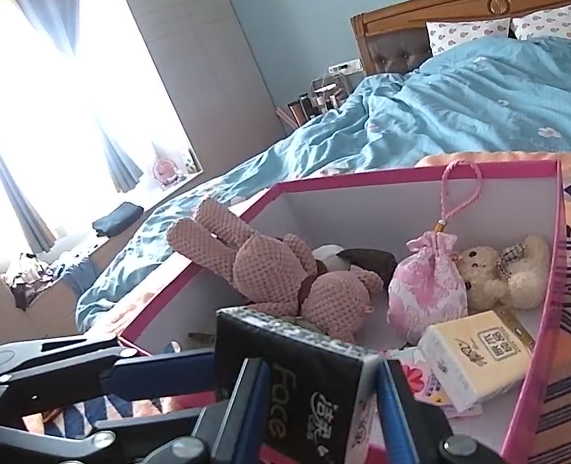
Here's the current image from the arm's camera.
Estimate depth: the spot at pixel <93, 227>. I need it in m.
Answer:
2.34 m
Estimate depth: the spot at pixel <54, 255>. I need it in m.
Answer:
2.19 m
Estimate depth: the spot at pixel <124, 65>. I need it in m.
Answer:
2.46 m
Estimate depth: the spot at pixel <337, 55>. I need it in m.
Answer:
2.48 m
